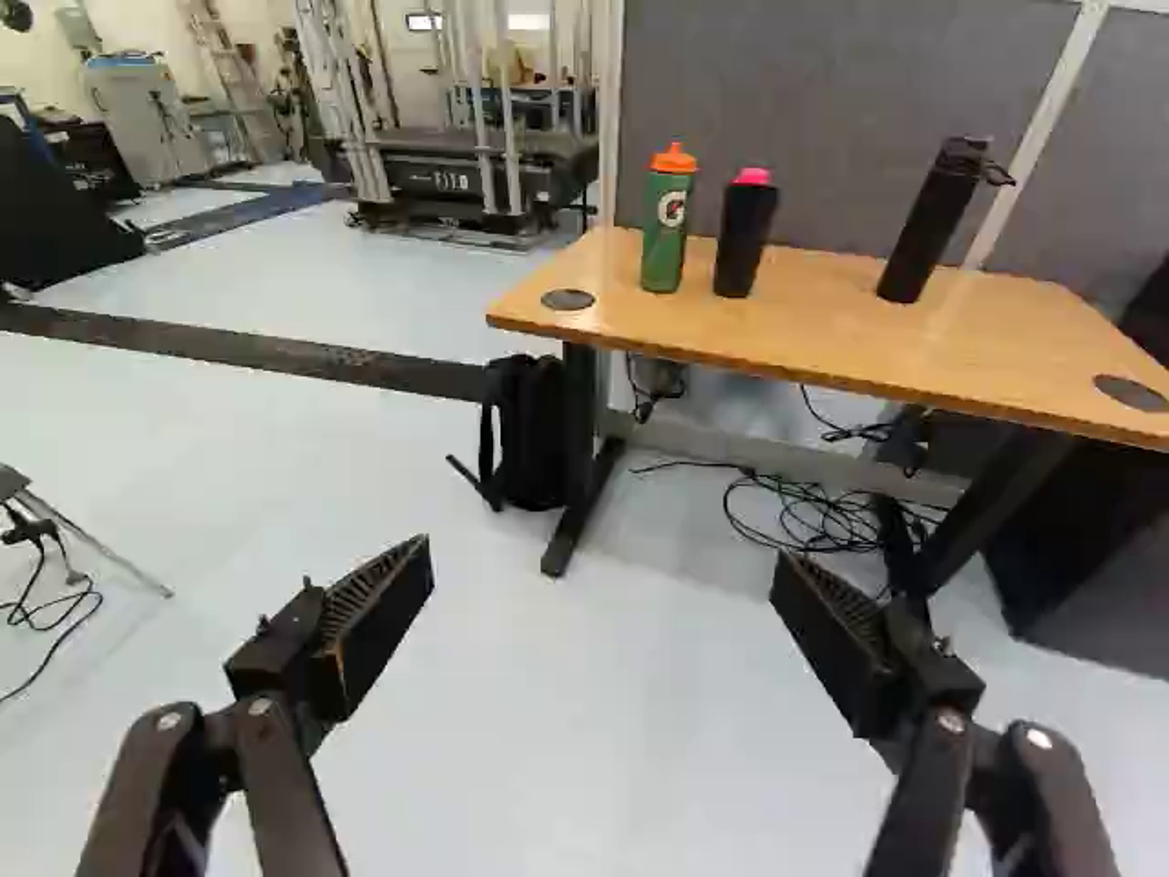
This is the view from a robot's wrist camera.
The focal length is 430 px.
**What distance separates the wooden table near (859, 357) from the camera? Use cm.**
62.4

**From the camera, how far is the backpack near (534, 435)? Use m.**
1.192

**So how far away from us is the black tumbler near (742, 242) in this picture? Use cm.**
71.2

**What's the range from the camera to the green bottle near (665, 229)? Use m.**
0.713

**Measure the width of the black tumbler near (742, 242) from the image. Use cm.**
7.7

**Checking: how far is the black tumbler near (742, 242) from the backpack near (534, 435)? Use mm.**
701

